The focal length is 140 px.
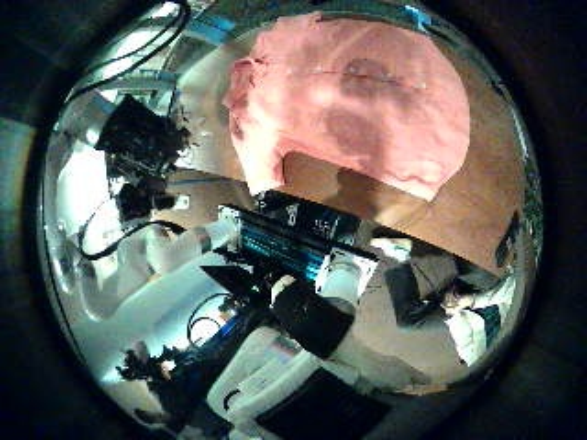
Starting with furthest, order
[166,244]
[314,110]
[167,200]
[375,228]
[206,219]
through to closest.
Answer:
[206,219], [375,228], [166,244], [314,110], [167,200]

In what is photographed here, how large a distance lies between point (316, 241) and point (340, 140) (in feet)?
0.876

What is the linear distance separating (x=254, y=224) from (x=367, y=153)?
1.331 ft

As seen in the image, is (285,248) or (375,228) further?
(375,228)

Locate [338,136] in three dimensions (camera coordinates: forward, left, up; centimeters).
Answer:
(24.5, -10.1, 16.1)

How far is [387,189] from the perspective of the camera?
22.7cm

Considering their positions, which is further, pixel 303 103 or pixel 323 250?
pixel 323 250

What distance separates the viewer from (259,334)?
175 millimetres

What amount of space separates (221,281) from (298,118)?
0.511 metres

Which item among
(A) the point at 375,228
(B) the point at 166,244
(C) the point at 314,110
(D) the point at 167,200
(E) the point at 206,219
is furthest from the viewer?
(E) the point at 206,219

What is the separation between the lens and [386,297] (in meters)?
0.945

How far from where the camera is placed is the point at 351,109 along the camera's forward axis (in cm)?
21.4

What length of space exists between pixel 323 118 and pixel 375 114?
0.344ft

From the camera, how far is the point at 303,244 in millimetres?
409

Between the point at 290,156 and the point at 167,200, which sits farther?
the point at 290,156

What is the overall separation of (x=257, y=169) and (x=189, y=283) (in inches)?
26.94

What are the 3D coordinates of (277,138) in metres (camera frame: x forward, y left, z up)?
(0.307, 0.025, 0.189)

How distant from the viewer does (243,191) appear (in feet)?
4.620

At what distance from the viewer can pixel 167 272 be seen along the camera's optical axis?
0.297m

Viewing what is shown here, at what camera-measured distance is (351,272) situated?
334 mm

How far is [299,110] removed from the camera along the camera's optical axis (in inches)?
10.28

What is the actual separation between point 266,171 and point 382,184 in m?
0.267

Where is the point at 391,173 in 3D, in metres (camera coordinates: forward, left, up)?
(0.216, -0.195, 0.082)
